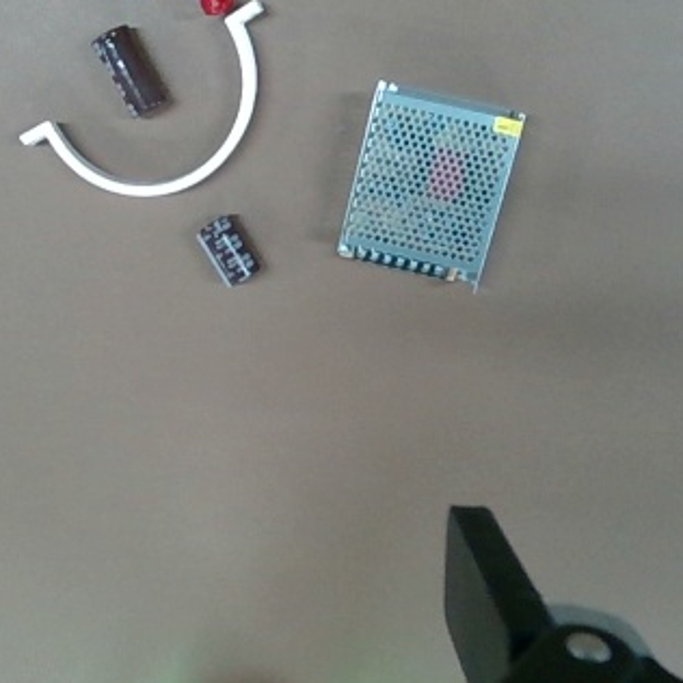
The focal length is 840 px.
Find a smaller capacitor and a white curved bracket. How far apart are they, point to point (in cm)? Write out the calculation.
Smaller capacitor: at (122, 55), depth ≈ 58.9 cm
White curved bracket: at (236, 20), depth ≈ 57.7 cm
Gap in the image plane ≈ 8.3 cm
Depth gap = 58.9 - 57.7 = 1.2 cm
Straight-line distance = √(gap in the image plane² + depth gap²) = √(8.3² + 1.2²) = 8.4 cm
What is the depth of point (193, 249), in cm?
63.8
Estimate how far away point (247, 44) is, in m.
0.583
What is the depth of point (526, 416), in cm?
64.2
